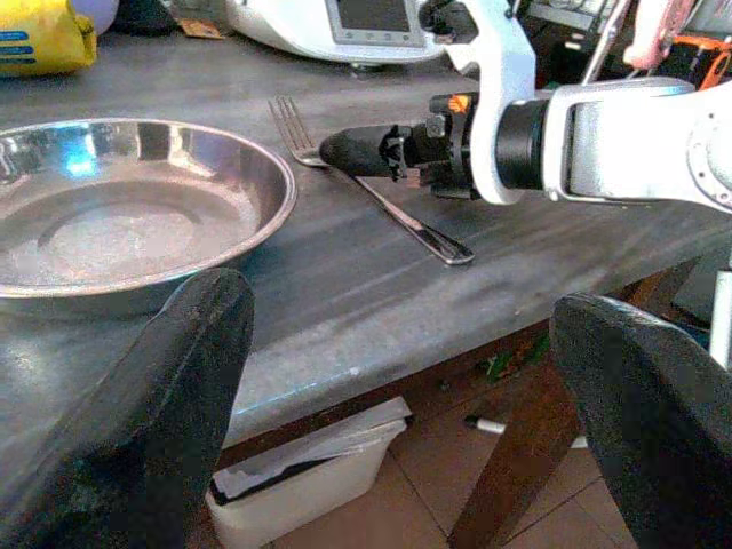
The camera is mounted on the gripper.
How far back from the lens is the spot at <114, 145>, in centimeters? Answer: 25.0 centimeters
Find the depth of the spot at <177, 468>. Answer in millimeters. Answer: 65 millimeters
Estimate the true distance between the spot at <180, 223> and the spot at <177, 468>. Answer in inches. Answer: 7.5 inches
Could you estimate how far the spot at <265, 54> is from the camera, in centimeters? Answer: 55.1 centimeters
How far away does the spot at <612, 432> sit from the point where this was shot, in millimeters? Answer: 79 millimeters
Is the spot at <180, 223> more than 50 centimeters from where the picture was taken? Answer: no
